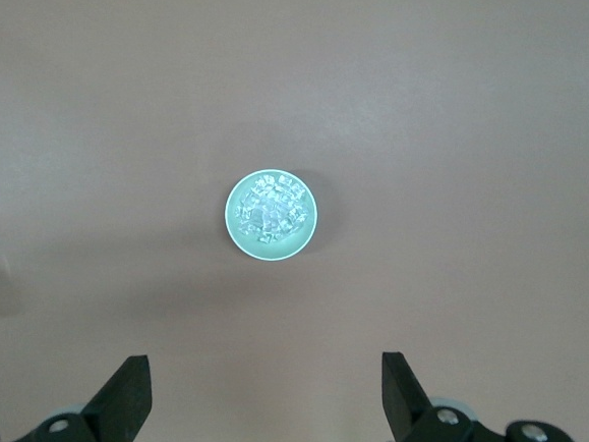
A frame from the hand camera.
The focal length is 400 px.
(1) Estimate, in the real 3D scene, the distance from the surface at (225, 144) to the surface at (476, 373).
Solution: 566 mm
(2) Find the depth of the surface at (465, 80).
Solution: 595 mm
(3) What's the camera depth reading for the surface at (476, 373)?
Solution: 668 mm
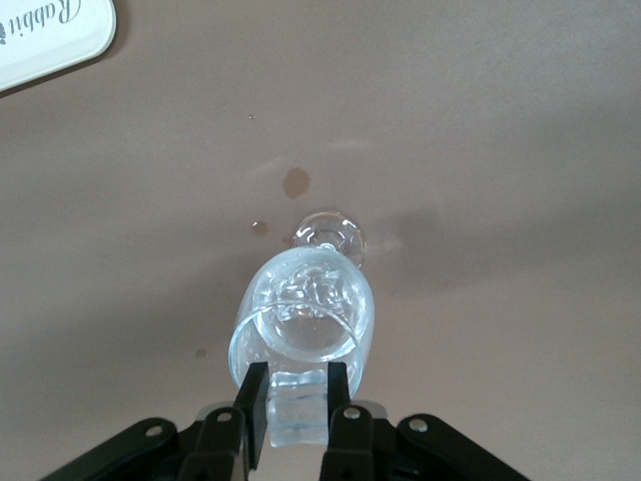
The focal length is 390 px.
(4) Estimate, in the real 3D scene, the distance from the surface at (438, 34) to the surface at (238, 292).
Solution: 291 mm
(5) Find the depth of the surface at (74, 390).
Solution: 439 mm
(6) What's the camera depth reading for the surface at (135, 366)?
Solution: 422 mm
